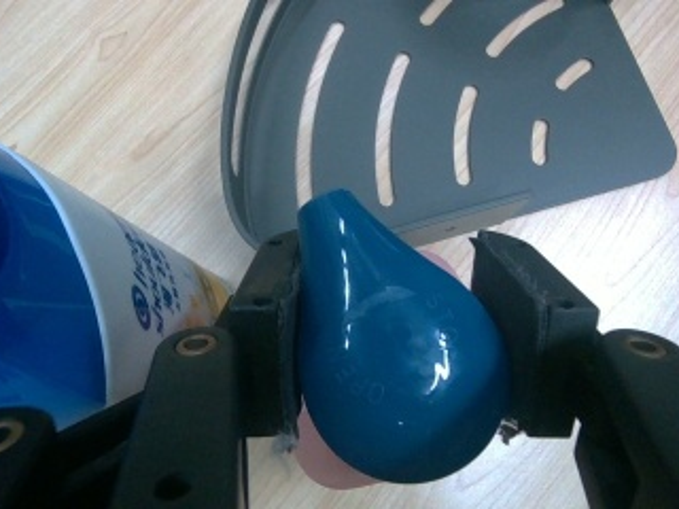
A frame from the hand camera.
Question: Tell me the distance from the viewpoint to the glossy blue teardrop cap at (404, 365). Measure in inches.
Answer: roughly 3.1 in

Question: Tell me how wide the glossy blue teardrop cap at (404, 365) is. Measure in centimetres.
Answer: roughly 3.7 cm

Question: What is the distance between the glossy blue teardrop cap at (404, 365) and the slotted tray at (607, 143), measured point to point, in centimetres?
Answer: roughly 21.2 cm

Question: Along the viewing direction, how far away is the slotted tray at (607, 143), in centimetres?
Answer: roughly 23.4 cm

